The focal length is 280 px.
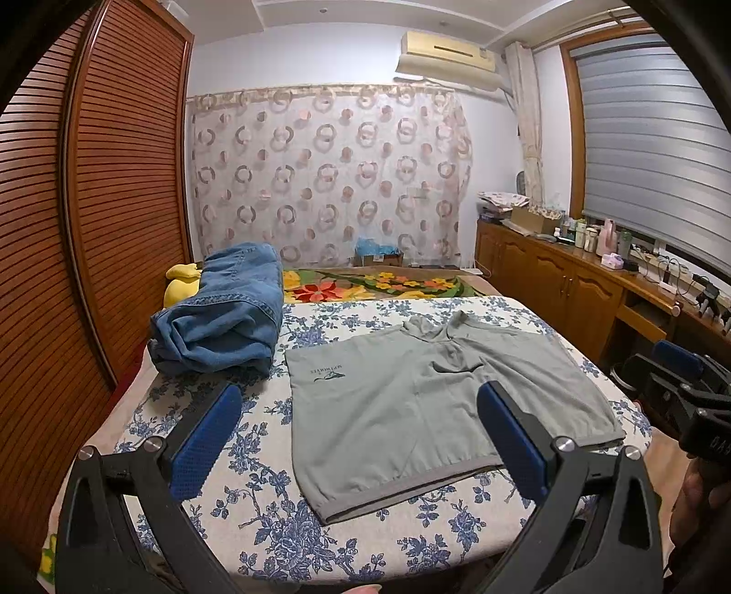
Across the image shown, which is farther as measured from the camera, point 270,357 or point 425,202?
point 425,202

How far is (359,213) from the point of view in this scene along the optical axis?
2.14 meters

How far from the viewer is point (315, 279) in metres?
1.44

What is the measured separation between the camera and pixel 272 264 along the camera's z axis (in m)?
0.44

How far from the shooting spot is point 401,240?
2244 mm

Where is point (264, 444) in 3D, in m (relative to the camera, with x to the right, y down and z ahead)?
(-0.095, 0.139, 0.251)

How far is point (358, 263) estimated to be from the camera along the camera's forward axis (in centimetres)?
219.3

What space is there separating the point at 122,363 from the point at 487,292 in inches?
63.07

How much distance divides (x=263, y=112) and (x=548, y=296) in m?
2.42

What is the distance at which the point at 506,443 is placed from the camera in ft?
0.26

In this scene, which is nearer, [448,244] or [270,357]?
[270,357]

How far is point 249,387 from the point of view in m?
0.33

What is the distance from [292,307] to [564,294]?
1564mm

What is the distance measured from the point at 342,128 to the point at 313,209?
0.70 metres

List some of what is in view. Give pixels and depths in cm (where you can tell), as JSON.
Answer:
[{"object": "slatted wooden wardrobe", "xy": [92, 206]}, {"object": "yellow plush toy", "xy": [181, 286], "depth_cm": 94.2}, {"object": "wooden cabinet", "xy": [571, 283], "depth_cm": 127.2}, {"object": "blue-flowered bedspread", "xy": [256, 498], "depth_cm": 19.2}]

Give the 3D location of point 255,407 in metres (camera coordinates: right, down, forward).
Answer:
(-0.118, 0.116, 0.298)

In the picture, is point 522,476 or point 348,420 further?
point 348,420

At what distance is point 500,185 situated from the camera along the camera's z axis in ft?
6.99
